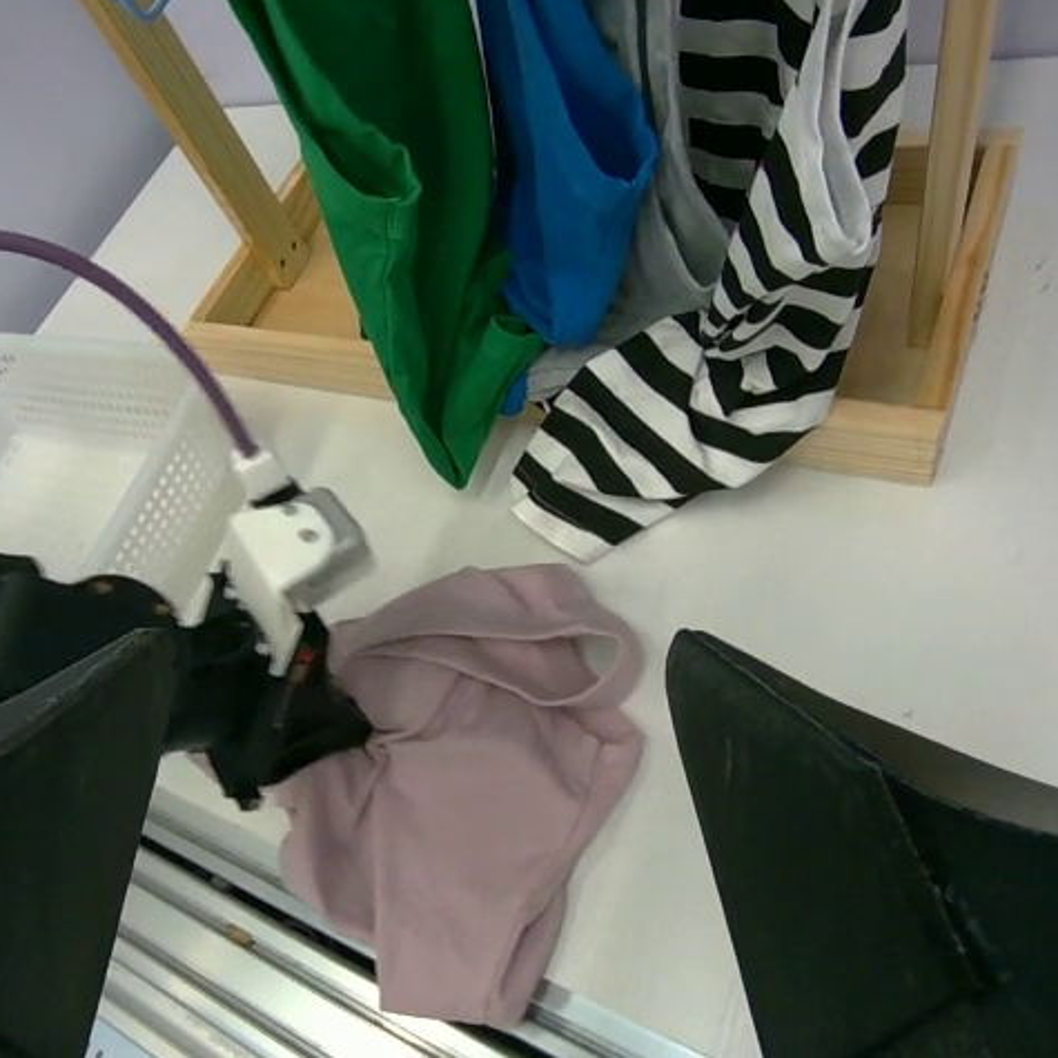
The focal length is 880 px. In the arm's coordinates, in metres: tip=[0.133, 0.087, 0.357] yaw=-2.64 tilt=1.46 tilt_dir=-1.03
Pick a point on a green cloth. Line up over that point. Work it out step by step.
Green cloth: at (377, 72)
Spot straight below the gripper: (689, 947)
Gap right in the picture ~ -0.055 m
Gap up in the picture ~ 0.364 m
Picture right, in the arm's axes = (cos(yaw), sin(yaw)) = (cos(-2.64), sin(-2.64)) = (-0.877, -0.481)
Picture up, in the arm's axes = (-sin(yaw), cos(yaw)) = (0.481, -0.877)
Move = gap right * picture right + gap up * picture up = -0.055 * (-0.877, -0.481) + 0.364 * (0.481, -0.877) = (0.223, -0.293) m
Target = tip + move = (0.133, 0.087) + (0.223, -0.293) = (0.356, -0.206) m
Distance to move = sqrt(0.223**2 + (-0.293)**2) = 0.368 m
Lined up before the move (within 0.02 m)? 0.368 >= 0.02, so no
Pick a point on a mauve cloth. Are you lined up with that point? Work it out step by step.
Mauve cloth: at (435, 840)
Spot straight below the gripper: (689, 947)
Gap right in the picture ~ -0.116 m
Gap up in the picture ~ 0.053 m
Picture right, in the arm's axes = (cos(yaw), sin(yaw)) = (cos(-2.64), sin(-2.64)) = (-0.877, -0.481)
Picture up, in the arm's axes = (-sin(yaw), cos(yaw)) = (0.481, -0.877)
Move = gap right * picture right + gap up * picture up = -0.116 * (-0.877, -0.481) + 0.053 * (0.481, -0.877) = (0.127, 0.009) m
Target = tip + move = (0.133, 0.087) + (0.127, 0.009) = (0.260, 0.096) m
Distance to move = sqrt(0.127**2 + 0.009**2) = 0.127 m
Lined up (within 0.02 m)? 0.127 >= 0.02, so no
